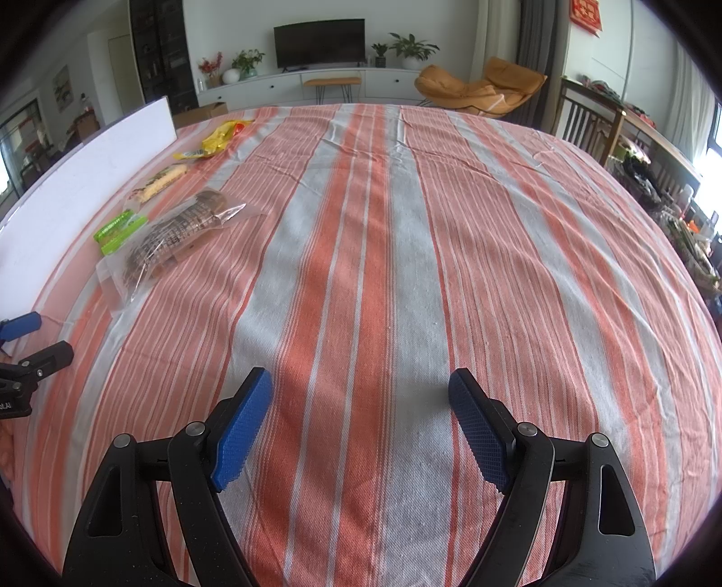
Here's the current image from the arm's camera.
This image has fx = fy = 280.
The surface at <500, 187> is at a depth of 8.5 inches.
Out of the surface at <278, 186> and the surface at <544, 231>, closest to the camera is the surface at <544, 231>.
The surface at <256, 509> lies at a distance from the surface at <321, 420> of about 1.9 inches.
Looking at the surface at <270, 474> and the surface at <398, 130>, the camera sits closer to the surface at <270, 474>.
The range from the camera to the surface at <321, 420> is 4.1 inches.
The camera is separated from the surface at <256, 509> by 3.2 inches.
